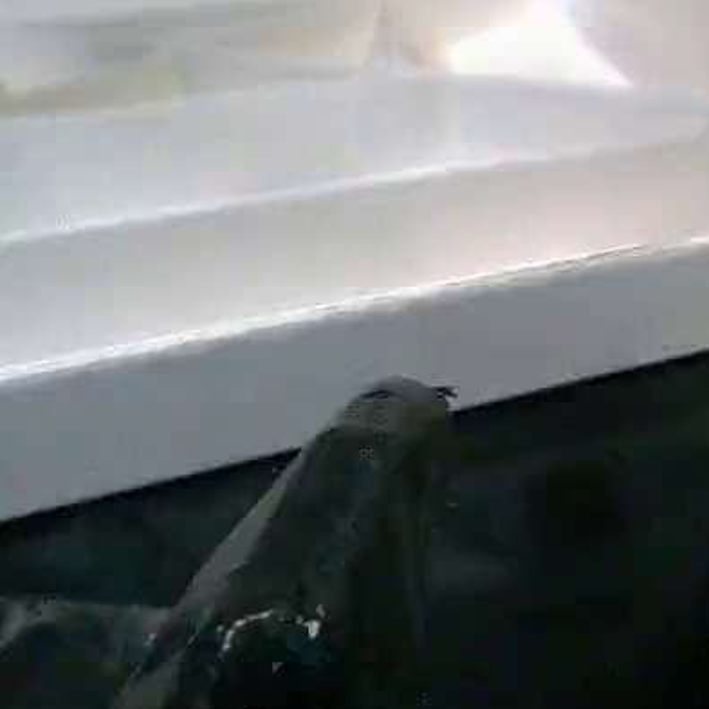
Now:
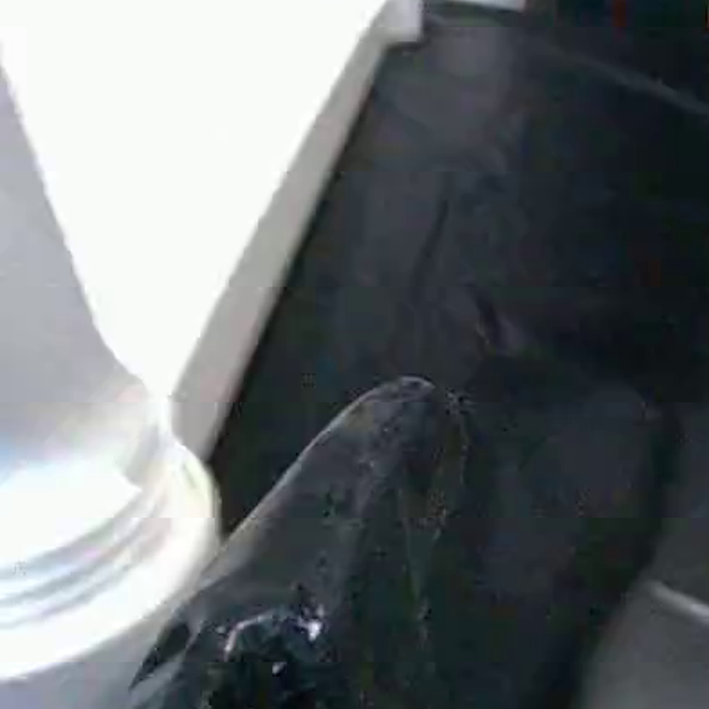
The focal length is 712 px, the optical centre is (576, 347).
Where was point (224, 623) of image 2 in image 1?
on the gripper
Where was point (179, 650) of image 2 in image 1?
on the gripper
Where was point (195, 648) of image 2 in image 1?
on the gripper
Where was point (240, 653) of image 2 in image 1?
on the gripper
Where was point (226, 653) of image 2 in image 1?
on the gripper
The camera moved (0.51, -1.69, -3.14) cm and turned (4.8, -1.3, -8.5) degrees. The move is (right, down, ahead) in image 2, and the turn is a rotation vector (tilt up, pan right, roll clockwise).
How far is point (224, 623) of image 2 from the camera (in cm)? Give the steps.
In image 1: it moves with the camera, so can't triangulate
Depth by eye ≈ 5.9 cm
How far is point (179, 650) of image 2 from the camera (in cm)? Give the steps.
In image 1: it moves with the camera, so can't triangulate
Depth by eye ≈ 5.7 cm
